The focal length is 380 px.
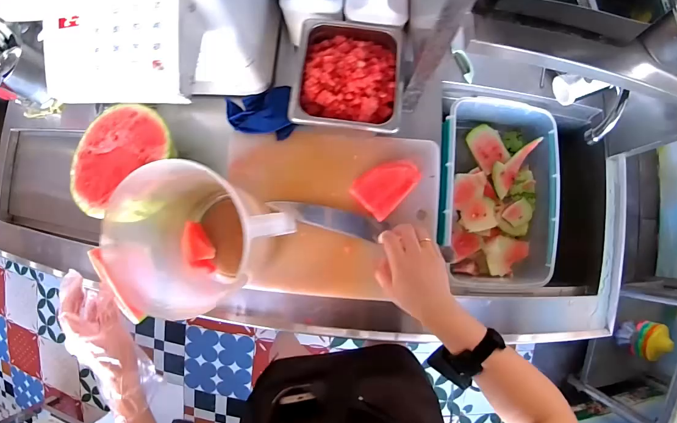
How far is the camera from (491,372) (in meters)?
0.39

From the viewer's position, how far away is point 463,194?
2.585 ft

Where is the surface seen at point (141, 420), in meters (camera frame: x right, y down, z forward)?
(-0.218, 0.250, 0.340)

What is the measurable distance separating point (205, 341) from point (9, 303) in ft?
4.46

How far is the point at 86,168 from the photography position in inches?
21.30

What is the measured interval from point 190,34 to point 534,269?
77.3 centimetres

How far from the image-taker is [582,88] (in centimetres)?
57.9

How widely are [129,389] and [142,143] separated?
0.38m

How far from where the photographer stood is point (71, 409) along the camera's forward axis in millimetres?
1567

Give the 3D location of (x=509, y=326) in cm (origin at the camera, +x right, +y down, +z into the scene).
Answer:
(124.6, 84.5, 242.6)

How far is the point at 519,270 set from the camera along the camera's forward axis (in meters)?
0.79

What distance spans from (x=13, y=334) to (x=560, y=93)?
281.9cm

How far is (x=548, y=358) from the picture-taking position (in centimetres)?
143.1

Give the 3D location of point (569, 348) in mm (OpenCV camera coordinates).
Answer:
(1035, 622, 1354)

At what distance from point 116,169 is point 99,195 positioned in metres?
0.05

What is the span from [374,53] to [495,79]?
0.29 metres

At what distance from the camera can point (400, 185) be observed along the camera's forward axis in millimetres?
641

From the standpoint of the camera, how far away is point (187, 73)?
36.0 centimetres
